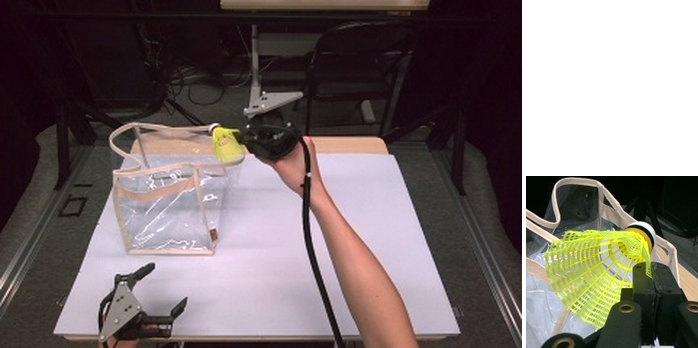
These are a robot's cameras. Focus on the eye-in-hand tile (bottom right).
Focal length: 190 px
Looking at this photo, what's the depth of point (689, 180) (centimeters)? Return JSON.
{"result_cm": 139.5}
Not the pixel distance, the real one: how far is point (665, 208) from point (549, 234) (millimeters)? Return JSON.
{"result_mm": 1613}
